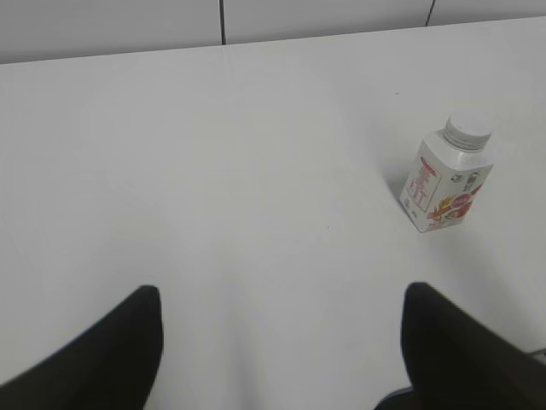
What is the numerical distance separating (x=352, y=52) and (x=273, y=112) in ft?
0.60

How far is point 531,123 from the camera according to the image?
50.7 cm

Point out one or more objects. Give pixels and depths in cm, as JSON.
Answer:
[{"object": "bottle", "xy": [445, 184], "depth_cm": 35.5}, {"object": "cap", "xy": [468, 128], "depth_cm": 34.8}]

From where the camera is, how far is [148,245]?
1.262ft

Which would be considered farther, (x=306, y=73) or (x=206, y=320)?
(x=306, y=73)

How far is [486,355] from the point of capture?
7.6 cm

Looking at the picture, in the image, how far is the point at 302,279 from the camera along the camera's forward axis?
362 millimetres

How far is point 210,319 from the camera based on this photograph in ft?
1.11

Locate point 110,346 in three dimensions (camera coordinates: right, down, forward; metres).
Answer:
(-0.031, 0.030, 0.081)

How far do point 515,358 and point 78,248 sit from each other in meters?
0.38

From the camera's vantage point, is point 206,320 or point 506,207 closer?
point 206,320

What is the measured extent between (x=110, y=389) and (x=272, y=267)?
294 mm

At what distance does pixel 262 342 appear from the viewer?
325 mm

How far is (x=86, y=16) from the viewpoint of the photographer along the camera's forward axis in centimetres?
57.3

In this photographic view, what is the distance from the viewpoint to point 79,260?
37.3 centimetres

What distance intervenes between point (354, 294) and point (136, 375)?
284 mm

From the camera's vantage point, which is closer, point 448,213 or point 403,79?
point 448,213

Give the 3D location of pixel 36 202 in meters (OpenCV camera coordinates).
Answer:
(-0.233, 0.011, 0.417)
